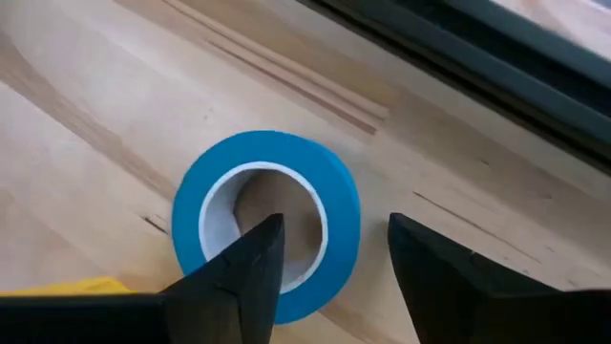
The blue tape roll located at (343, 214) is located 1.4cm from the end effector's fingertips.
